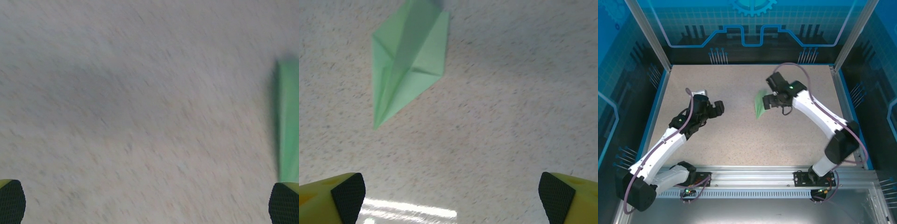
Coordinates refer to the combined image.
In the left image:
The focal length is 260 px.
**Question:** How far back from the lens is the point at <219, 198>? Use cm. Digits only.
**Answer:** 30.6

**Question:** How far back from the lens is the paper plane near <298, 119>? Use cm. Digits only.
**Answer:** 37.9

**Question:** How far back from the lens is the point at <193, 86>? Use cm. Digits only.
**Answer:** 34.7

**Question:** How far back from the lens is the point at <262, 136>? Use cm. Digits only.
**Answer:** 35.1

